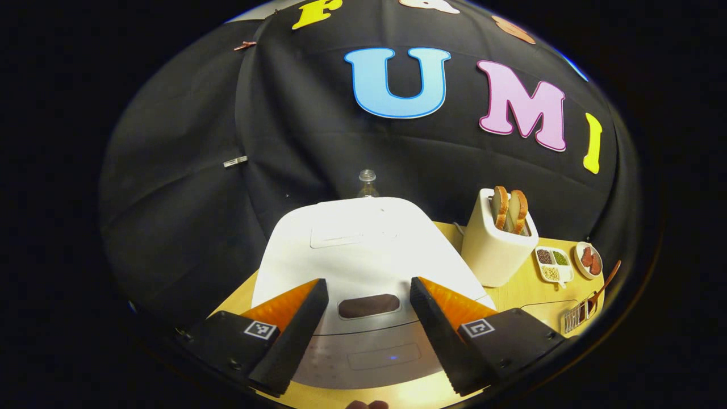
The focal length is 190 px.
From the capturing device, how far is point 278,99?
51.9 centimetres

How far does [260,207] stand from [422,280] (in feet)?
2.701

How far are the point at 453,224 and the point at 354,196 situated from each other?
36.6 cm

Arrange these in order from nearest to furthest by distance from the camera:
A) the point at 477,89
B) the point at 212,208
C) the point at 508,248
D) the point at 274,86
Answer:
the point at 508,248, the point at 477,89, the point at 274,86, the point at 212,208

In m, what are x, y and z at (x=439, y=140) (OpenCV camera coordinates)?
(0.225, -0.226, 0.471)

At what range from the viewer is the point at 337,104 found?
49.6 centimetres

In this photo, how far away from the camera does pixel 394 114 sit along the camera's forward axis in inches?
18.39

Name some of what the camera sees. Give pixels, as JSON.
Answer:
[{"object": "rice cooker", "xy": [363, 256]}]

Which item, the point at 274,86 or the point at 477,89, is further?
the point at 274,86

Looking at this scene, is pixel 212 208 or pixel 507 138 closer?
pixel 507 138

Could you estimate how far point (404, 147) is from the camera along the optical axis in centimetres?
52.0

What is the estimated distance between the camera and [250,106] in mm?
542

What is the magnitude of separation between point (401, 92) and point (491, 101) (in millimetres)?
274

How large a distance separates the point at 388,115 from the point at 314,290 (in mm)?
531

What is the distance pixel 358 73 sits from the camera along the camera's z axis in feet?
1.355

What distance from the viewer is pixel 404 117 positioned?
0.465m

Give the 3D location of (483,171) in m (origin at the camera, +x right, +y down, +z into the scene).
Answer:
(0.378, -0.128, 0.470)

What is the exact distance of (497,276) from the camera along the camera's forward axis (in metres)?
0.261
